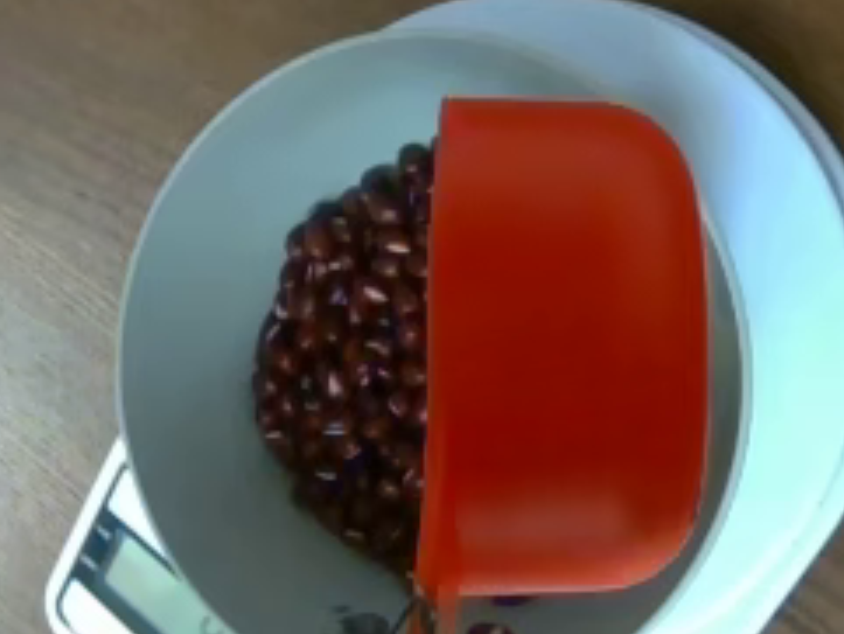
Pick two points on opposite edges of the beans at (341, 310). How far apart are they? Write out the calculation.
Physical span ≈ 7.2 cm
Endpoints: (336, 532), (345, 189)
Span in pixels = √((345 − 336)² + (532 − 189)²) = 343 px
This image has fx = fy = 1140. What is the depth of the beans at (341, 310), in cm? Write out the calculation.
Depth = focal length × physical span ÷ span in pixels = 1140 × 7.2 ÷ 343 = 23.9 cm
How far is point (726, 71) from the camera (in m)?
0.225
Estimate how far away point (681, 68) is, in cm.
22.8
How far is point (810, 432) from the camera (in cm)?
21.9
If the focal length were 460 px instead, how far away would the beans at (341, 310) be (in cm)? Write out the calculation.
Depth = focal length × physical span ÷ span in pixels = 460 × 7.2 ÷ 343 = 9.7 cm
